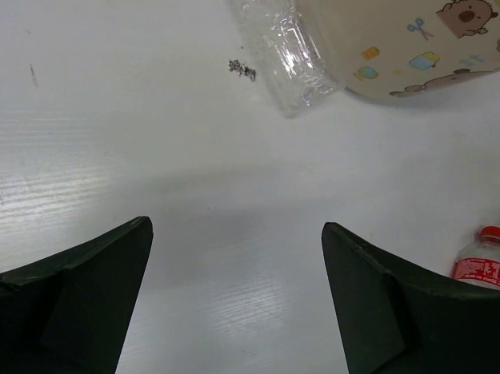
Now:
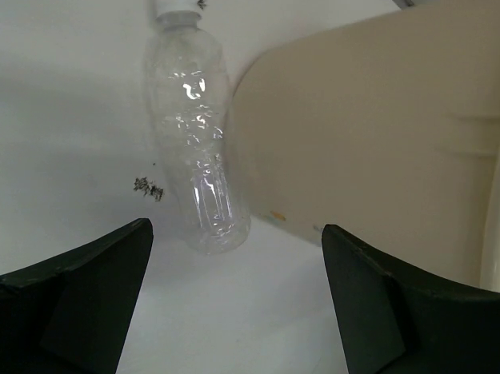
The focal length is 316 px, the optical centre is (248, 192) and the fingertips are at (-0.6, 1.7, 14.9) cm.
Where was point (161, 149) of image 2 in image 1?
[246, 33]
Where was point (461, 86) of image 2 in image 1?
out of view
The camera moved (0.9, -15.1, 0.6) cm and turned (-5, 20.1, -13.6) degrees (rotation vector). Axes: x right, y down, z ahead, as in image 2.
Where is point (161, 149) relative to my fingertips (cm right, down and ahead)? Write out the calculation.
In image 1: (246, 33)
Lens distortion: small
Without the rotation = (246, 33) rotated by (5, -20.1, 13.6) degrees = (174, -21)
Disparity in y = -21 - 149 = -170 px
Pixels from centre = -21 - 192 = -213 px
Depth = (focal length · move down - pixels from centre · move ahead) / disparity = (316 · (-15.1) - (-213) · 0.6) / (-170) = (-4771.6 - (-127.8)) / (-170) = -4643.8 / (-170) = 27.3 cm
Right of the camera = (x - centre x) · depth / focal length = (161 - 248) · 27.3 / 316 = -7.5 cm
Down from the camera = (y - centre y) · depth / focal length = (149 - 192) · 27.3 / 316 = -3.7 cm
Offset = (right, down, depth) - fingertips = (-7.5, -3.7, 27.3) - (-0.6, 1.7, 14.9) = (-6.9, -5.4, 12.4) cm
Between the fingers? no
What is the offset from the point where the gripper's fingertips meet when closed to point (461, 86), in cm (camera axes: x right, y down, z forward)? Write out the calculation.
In image 1: out of view, so can't triangulate
Estimated depth ≈ 15.7 cm
Right of the camera ≈ 10.8 cm
Down from the camera ≈ -5.3 cm
Offset = (right, down, depth) - fingertips = (10.8, -5.3, 15.7) - (-0.6, 1.7, 14.9) = (11.4, -7.0, 0.8) cm
Between the fingers? no
